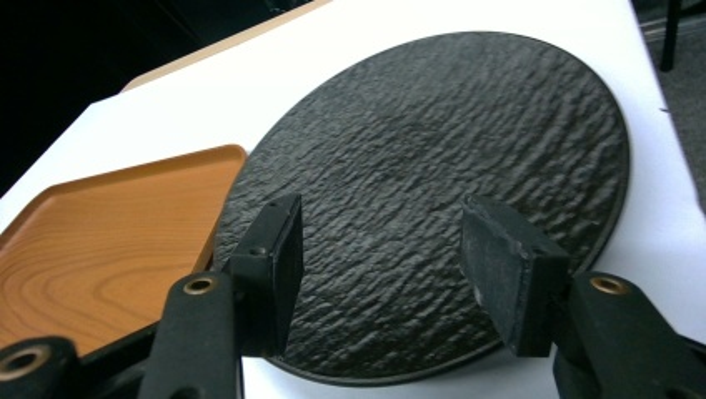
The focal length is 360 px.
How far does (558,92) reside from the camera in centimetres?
16.7

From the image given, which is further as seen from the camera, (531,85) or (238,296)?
(531,85)

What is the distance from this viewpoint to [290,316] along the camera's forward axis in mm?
86

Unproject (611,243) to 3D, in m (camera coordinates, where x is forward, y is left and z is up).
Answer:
(0.136, -0.099, -0.017)

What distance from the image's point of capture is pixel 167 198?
311 millimetres

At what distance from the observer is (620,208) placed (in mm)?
125

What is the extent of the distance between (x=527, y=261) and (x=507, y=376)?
76 mm

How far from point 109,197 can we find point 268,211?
14.32 inches

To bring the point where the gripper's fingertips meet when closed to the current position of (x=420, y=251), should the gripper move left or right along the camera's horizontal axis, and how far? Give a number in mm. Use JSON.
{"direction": "right", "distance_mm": 21}

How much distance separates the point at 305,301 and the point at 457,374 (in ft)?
0.232

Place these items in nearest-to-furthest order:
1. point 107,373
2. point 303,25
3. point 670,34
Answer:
1. point 107,373
2. point 303,25
3. point 670,34

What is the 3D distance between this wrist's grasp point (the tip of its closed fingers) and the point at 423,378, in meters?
0.057

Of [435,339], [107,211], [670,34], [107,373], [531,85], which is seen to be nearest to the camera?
[107,373]

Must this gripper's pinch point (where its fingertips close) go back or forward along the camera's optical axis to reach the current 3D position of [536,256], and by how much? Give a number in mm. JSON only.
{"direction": "back", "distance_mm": 44}

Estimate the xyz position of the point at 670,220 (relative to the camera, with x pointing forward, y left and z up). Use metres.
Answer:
(0.132, -0.117, -0.008)

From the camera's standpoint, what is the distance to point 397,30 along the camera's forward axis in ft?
1.013

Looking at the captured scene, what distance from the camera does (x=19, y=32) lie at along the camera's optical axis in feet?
3.655

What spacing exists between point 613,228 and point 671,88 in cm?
105.9

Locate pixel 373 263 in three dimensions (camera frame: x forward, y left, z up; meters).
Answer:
(0.166, -0.010, -0.030)

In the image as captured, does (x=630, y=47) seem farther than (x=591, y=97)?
Yes

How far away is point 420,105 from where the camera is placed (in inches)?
8.54

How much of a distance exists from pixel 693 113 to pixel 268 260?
43.56 inches

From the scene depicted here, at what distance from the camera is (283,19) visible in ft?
1.548

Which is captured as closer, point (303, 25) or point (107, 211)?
point (107, 211)

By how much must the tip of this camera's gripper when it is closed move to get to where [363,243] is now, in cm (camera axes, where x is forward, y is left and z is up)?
(6.4, 0.3, -1.5)

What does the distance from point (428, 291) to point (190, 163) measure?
258mm

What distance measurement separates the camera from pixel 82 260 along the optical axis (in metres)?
0.316
